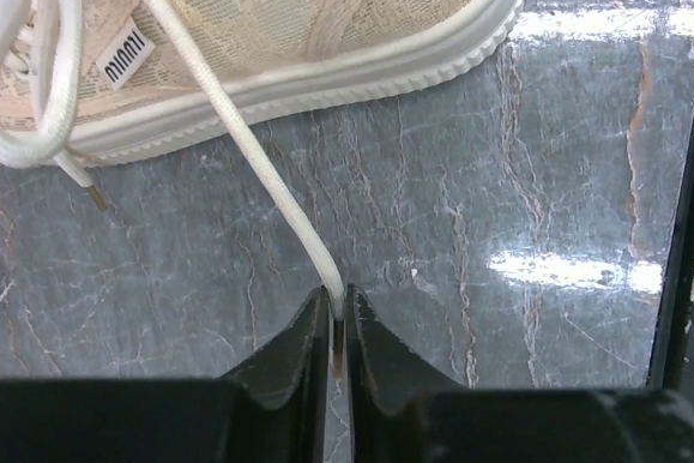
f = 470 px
Along the viewing direction, how far away is the shoe located at <300, 29>?
a: 186 mm b: 121 mm
=> b
For alignment with the shoe located at <300, 29>, what lateral step should the arm take? No need to be exact.
=> Left by 9 mm.
